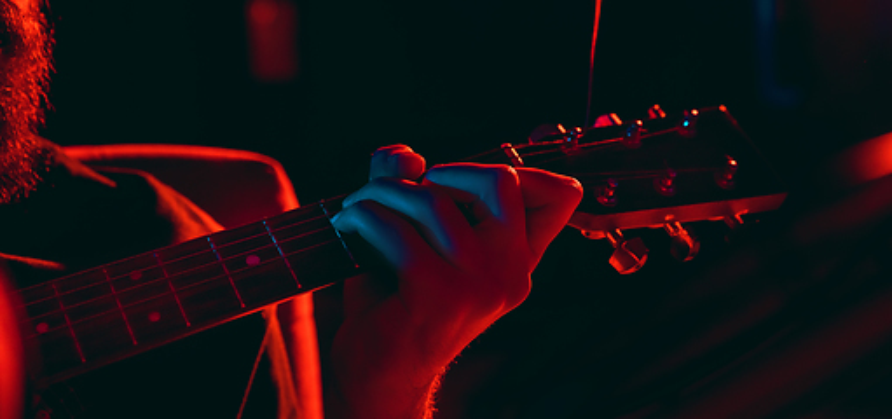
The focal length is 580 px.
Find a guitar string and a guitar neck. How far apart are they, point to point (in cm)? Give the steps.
Guitar string: at (161, 295), depth ≈ 28.7 cm
Guitar neck: at (180, 290), depth ≈ 28.9 cm
Difference across the image ≈ 0.9 cm
Depth difference = 28.9 - 28.7 = 0.2 cm
Distance = √(difference across the image² + depth difference²) = √(0.9² + 0.2²) = 0.9 cm
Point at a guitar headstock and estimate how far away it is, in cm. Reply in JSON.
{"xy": [655, 177], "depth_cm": 33.8}
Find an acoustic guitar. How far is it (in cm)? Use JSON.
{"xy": [318, 254], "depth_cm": 30.2}
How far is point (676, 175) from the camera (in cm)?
33.6
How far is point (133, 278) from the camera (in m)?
0.292
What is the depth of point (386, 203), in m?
0.285
